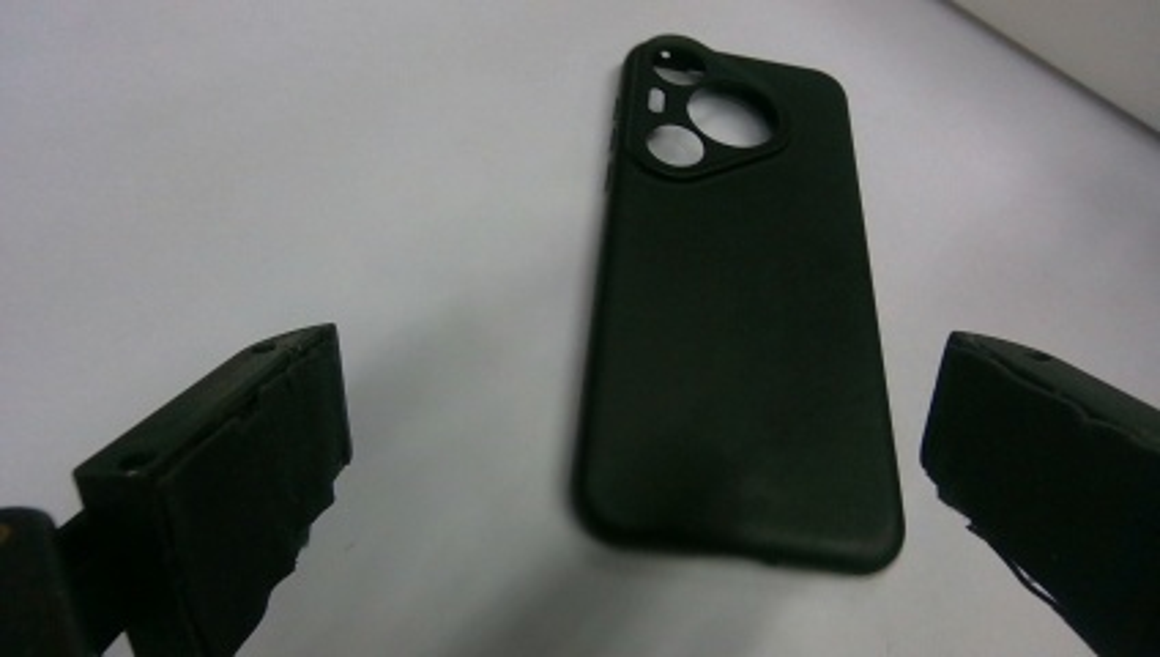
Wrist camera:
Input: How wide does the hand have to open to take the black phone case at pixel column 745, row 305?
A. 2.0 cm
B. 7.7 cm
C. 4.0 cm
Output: B. 7.7 cm
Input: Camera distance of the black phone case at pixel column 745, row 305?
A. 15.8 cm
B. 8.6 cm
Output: A. 15.8 cm
